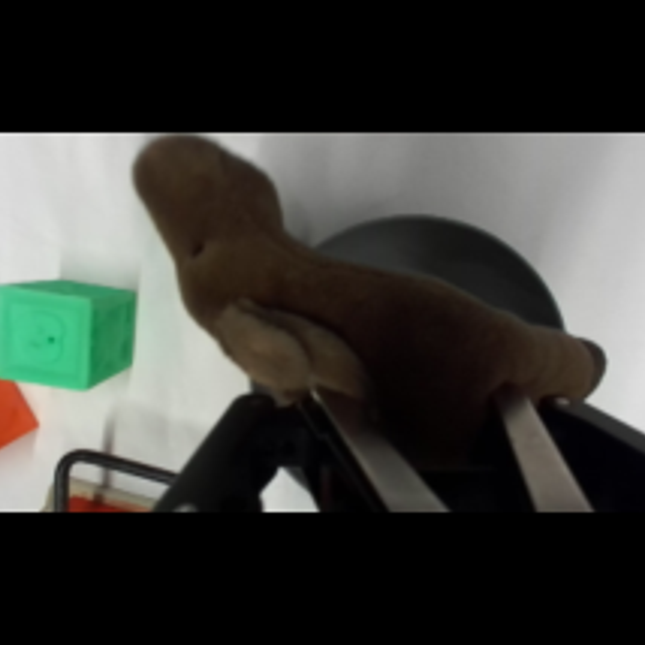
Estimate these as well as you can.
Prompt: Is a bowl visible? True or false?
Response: true

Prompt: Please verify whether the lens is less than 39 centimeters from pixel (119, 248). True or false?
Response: true

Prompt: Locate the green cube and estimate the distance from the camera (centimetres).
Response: (64, 333), 21.1 centimeters

